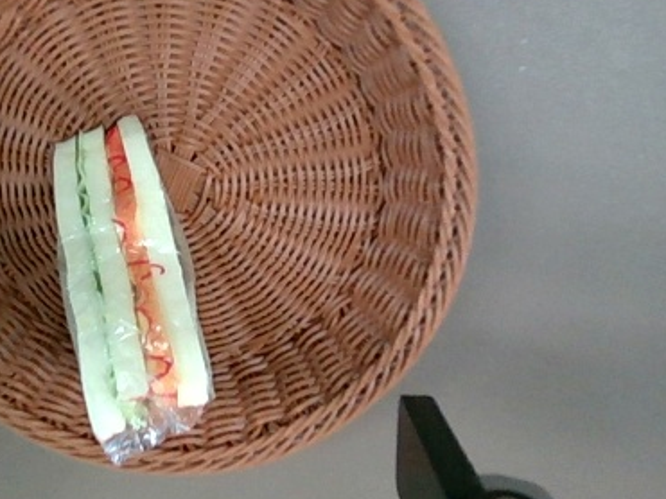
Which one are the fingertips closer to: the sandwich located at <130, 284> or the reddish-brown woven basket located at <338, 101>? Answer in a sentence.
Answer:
The closer one is the sandwich.
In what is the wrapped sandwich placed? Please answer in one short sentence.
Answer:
The wrapped sandwich is in a round woven basket.
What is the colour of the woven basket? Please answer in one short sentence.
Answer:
The woven basket is reddish-brown.
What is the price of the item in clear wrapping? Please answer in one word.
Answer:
Unknown
